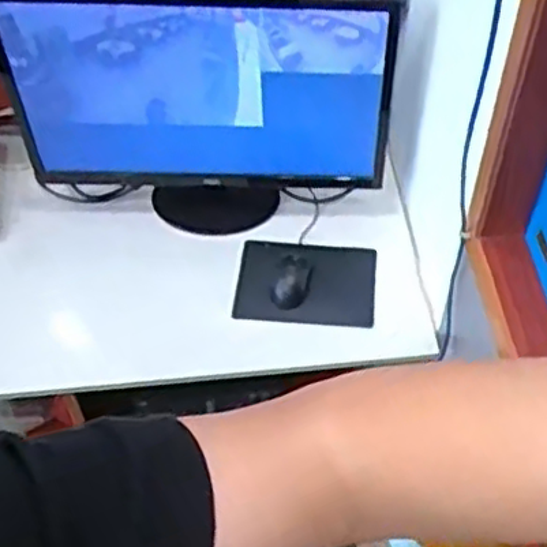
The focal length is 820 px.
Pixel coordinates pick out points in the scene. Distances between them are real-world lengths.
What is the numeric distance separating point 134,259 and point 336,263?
45.6 centimetres

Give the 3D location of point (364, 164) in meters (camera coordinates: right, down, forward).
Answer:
(0.152, -0.180, 1.361)

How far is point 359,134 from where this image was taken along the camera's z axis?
132.7cm

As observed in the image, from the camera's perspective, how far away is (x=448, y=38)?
109.6cm

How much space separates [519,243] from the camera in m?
0.946

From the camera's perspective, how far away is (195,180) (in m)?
1.403

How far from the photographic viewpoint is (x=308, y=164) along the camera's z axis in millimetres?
1373

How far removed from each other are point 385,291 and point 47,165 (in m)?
0.610

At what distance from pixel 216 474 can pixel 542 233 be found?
65.5 cm

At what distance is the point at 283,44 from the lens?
1177 mm

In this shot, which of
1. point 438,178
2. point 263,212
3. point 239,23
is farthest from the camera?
point 263,212

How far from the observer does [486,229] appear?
3.152 ft

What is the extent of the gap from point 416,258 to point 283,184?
25.8cm

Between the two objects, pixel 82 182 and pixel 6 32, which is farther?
pixel 82 182

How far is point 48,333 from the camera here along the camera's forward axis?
160.5 centimetres

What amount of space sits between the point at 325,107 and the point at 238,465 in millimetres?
1019

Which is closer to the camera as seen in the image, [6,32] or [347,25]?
[347,25]

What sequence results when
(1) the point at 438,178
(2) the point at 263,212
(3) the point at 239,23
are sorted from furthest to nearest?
1. (2) the point at 263,212
2. (1) the point at 438,178
3. (3) the point at 239,23

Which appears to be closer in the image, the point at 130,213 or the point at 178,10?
the point at 178,10

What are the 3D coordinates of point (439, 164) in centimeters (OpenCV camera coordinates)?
(26.0, -17.0, 127.4)

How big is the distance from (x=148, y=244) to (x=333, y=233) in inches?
13.60

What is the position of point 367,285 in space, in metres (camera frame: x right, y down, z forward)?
(0.140, 0.018, 1.208)

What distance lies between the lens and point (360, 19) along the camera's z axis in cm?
112.8
